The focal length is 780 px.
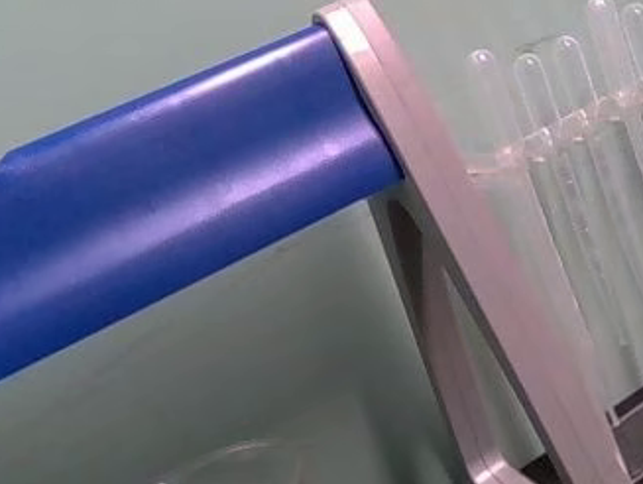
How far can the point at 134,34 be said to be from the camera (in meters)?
0.415

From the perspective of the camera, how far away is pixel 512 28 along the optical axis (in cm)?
46.8

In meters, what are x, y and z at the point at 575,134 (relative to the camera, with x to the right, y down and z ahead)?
(0.155, -0.066, 0.458)

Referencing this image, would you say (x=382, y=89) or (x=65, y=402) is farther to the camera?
(x=65, y=402)

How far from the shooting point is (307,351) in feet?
1.465

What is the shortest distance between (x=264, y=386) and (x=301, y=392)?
0.022m

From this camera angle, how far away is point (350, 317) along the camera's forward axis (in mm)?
450

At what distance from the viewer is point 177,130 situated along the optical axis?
269 mm

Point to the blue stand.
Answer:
[99,235]

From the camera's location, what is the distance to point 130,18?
0.414 m

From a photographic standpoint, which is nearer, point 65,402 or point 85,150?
point 85,150

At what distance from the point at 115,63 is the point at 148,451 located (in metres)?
0.205

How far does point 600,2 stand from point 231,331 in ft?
1.006

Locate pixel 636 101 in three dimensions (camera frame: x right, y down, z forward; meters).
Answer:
(0.200, -0.090, 0.471)

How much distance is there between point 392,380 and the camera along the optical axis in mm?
461

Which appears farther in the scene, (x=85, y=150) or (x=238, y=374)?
(x=238, y=374)

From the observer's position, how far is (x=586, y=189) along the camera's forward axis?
0.466m

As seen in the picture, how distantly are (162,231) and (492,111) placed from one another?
0.268 meters
